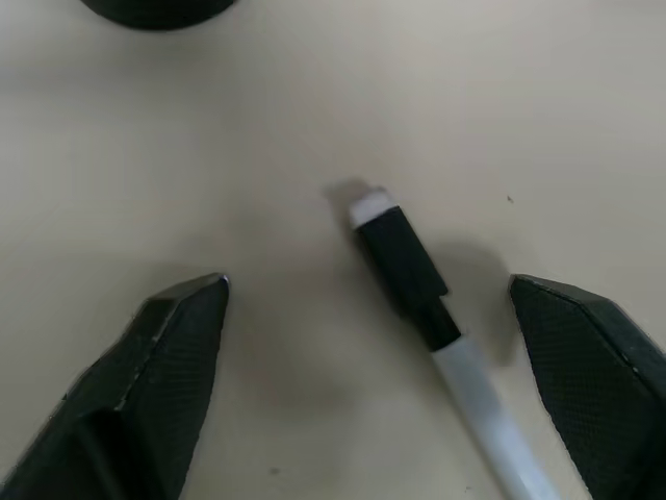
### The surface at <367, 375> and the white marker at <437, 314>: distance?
0.9 inches

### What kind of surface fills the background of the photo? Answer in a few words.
A plain, pale, flat surface

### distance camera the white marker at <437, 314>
3.8 inches

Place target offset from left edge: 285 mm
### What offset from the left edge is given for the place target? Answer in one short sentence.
The place target's offset from the left edge is 285 mm.

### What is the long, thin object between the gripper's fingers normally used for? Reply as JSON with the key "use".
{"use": "writing or drawing"}

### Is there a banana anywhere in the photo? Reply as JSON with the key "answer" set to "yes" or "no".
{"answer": "no"}

